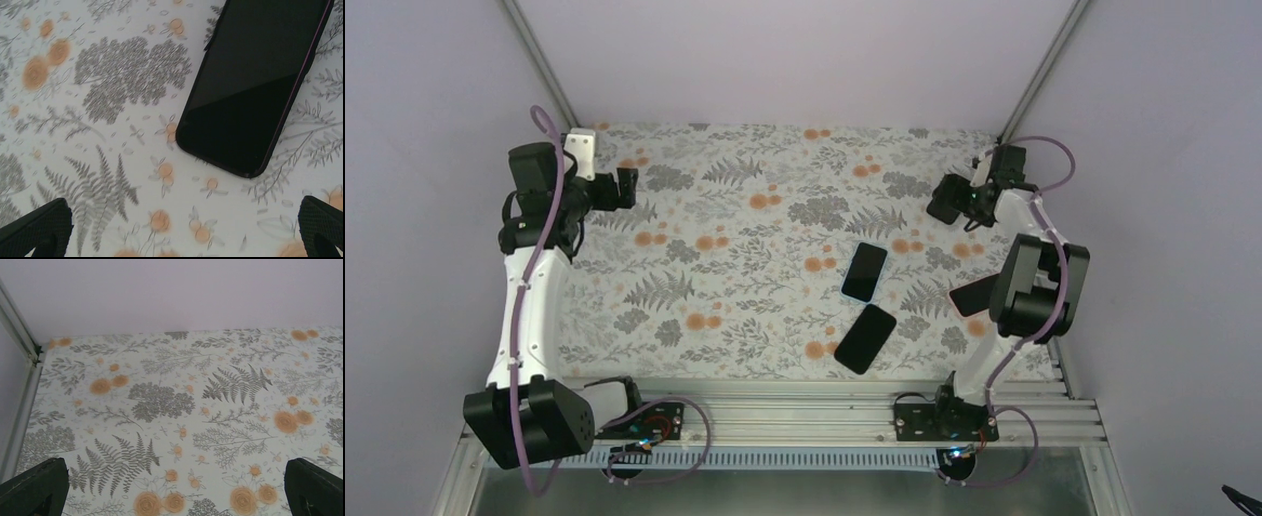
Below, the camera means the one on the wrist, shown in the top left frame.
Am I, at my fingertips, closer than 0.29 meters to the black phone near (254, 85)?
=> Yep
